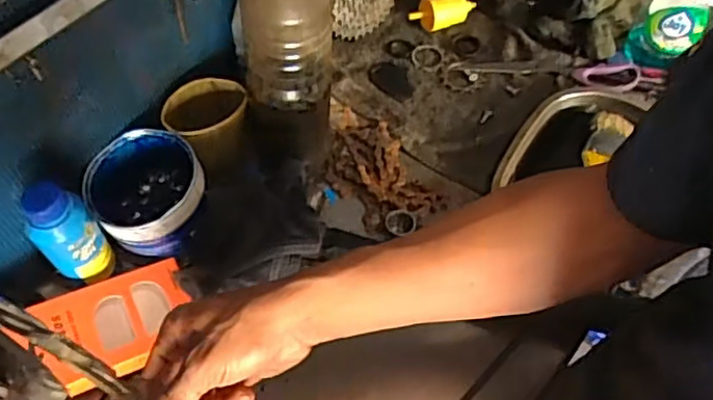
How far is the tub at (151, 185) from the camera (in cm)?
59.3
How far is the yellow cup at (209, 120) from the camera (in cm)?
64.3
